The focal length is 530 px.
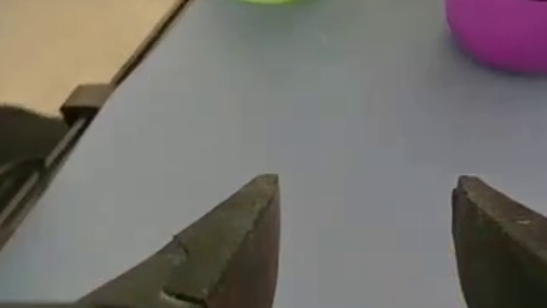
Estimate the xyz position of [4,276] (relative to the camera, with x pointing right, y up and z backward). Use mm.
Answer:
(-156, -70, -329)

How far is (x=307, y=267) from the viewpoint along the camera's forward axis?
0.307 m

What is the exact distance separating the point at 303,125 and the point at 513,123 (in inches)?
5.79

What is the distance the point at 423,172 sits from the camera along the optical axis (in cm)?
33.9

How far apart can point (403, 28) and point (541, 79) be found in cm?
12.0

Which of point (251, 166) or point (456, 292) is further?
point (251, 166)

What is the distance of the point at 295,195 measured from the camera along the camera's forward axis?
34.0 centimetres

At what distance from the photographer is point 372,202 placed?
330 millimetres

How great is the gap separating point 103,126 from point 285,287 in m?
0.190

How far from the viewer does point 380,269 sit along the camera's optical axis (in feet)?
0.983

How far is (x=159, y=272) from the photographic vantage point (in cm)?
6.7

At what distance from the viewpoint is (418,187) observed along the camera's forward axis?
13.05 inches

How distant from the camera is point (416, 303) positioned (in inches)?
11.15

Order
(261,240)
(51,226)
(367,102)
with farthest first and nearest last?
(367,102) > (51,226) > (261,240)

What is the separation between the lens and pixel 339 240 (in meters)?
0.316

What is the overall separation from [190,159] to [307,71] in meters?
0.118

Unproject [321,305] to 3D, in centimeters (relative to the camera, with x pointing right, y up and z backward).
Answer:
(2.7, -8.1, -29.1)

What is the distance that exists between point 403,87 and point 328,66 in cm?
6.4

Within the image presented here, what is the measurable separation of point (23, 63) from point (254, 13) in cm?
166.8

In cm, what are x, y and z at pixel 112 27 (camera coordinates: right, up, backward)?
(-59.4, 47.4, -198.8)

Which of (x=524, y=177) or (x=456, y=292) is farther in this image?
(x=524, y=177)

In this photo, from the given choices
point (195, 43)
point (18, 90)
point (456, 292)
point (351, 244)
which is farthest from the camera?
point (18, 90)
